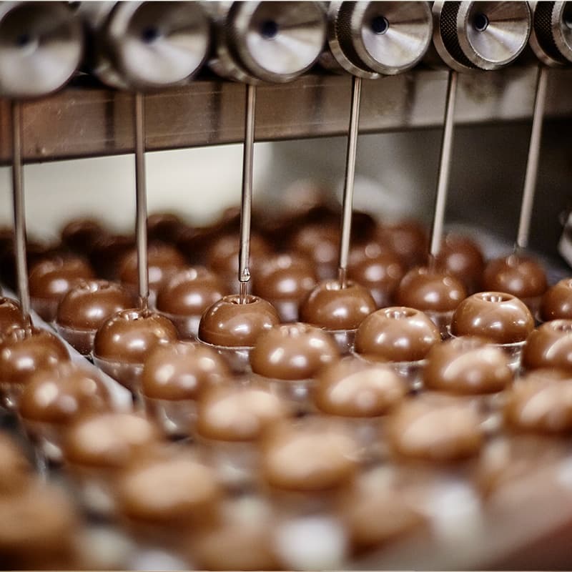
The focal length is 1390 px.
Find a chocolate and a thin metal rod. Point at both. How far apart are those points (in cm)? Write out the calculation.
Chocolate: at (435, 430), depth ≈ 37.9 cm
Thin metal rod: at (20, 214), depth ≈ 43.3 cm
Offset in the image plane ≈ 13.8 cm
Depth offset = 43.3 − 37.9 = 5.4 cm
Total distance = √(offset in the image plane² + depth offset²) = √(13.8² + 5.4²) = 14.8 cm
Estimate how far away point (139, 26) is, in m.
0.413
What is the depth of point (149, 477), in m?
0.355
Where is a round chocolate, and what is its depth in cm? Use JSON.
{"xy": [168, 491], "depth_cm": 35.2}
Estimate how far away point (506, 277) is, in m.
0.539
